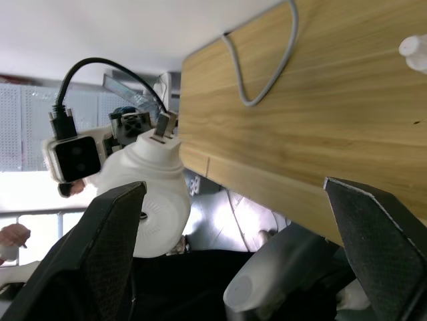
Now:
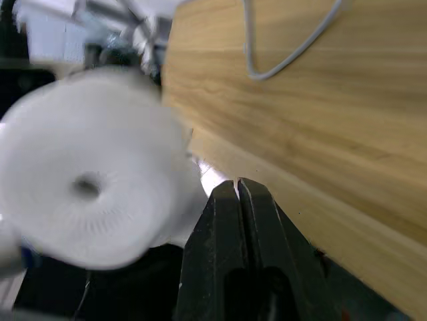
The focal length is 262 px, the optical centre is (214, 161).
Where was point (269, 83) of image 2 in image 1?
[259, 107]
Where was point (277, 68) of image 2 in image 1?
[262, 93]
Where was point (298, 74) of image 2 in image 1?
[278, 95]
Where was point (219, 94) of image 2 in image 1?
[224, 125]
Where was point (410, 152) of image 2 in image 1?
[365, 136]
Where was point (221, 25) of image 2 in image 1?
[217, 69]
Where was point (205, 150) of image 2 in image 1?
[222, 174]
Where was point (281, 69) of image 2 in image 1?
[266, 94]
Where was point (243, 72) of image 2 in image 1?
[239, 102]
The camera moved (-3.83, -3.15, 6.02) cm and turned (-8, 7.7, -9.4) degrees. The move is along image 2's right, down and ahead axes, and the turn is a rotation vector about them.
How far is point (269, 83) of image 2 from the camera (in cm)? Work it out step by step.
Same point in image 1: (259, 107)
Lens distortion: small
With the camera's turn undone = (259, 107) rotated by (8, -7.7, 9.4) degrees = (236, 74)
Shift in x = 236 - 269 = -33 px
Pixels from centre = 236 - 214 = 22 px
Depth = (focal length * move right - pixels from centre * move ahead) / shift = (262 * (-3.83) - 22 * 6.02) / (-33) = (-1003.46 - 132.44) / (-33) = -1135.9 / (-33) = 34.4 cm
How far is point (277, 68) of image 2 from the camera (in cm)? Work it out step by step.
Same point in image 1: (262, 93)
Lens distortion: small
With the camera's turn undone = (262, 93) rotated by (8, -7.7, 9.4) degrees = (241, 60)
Shift in x = 241 - 277 = -36 px
Pixels from centre = 241 - 214 = 27 px
Depth = (focal length * move right - pixels from centre * move ahead) / shift = (262 * (-3.83) - 27 * 6.02) / (-36) = (-1003.46 - 162.54) / (-36) = -1166 / (-36) = 32.4 cm
